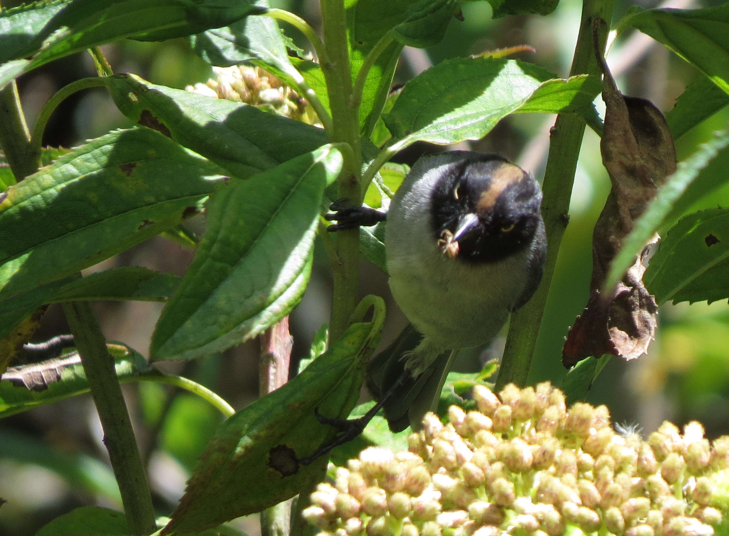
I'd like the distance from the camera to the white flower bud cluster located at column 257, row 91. Approximately 37.7 cm.
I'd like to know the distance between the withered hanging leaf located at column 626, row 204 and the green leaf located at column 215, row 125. About 10.8 cm apart.
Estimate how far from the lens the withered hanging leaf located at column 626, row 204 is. Its depth is about 31.0 cm.
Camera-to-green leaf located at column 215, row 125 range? The camera is 31.6 cm from the green leaf located at column 215, row 125.
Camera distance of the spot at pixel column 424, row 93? Estimated at 33.6 cm.
